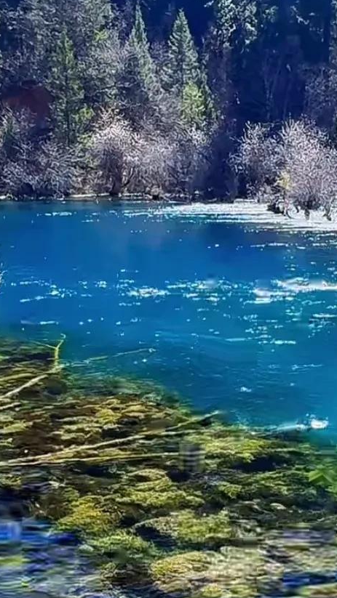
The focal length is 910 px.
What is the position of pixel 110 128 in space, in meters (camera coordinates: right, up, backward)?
(-3.38, 10.09, -54.66)

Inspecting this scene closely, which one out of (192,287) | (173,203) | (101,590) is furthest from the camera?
(173,203)

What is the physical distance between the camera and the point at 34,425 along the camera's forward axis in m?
11.2

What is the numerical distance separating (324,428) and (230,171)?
41.6 metres

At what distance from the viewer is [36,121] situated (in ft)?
195

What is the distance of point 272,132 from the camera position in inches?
2232

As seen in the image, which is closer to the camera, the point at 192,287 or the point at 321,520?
the point at 321,520

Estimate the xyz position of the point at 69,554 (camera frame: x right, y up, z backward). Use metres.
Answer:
(-0.83, -2.15, -7.62)

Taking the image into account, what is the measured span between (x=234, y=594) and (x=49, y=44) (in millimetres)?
59600

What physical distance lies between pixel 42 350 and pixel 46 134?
146 ft

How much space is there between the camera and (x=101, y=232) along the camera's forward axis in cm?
3460

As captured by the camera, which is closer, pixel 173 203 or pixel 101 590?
pixel 101 590

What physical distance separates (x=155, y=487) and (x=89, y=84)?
5581cm

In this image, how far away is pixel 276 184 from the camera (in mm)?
44177

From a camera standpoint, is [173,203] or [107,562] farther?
[173,203]

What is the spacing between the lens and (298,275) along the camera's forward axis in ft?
77.2

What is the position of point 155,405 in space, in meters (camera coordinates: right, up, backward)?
(-0.17, -1.42, -12.00)

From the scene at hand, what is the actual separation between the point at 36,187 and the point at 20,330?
36.7m

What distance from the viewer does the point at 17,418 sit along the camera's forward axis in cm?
1144

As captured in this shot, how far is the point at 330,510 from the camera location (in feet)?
27.3

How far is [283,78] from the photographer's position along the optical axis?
199 ft

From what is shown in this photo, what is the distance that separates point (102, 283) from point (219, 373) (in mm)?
9714

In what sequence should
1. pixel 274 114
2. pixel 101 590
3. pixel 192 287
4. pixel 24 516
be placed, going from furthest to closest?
pixel 274 114 → pixel 192 287 → pixel 24 516 → pixel 101 590
